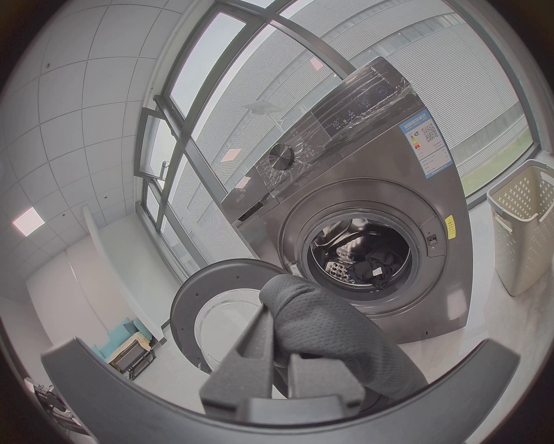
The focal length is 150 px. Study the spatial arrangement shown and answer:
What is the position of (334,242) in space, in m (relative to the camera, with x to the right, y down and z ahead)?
(0.271, 0.101, 0.692)

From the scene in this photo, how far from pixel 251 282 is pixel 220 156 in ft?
4.684

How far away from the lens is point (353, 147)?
24.5cm

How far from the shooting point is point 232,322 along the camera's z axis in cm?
36.3

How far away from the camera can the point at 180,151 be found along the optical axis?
5.198ft

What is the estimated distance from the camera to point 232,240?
6.101ft

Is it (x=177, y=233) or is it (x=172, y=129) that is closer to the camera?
(x=172, y=129)

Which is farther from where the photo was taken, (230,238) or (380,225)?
(230,238)

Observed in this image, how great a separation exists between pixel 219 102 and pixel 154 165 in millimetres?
1889

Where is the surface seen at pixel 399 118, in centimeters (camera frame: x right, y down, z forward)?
(21.0, -17.8, 18.2)

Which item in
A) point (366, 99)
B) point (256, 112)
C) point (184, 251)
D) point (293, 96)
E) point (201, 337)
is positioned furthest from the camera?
point (184, 251)

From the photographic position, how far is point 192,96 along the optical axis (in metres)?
1.234

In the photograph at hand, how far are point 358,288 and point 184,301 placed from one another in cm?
54.9

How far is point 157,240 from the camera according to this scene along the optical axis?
9.935 ft

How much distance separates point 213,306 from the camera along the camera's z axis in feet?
1.206

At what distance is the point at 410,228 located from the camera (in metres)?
0.255

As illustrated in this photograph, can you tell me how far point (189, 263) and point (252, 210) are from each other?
10.510ft
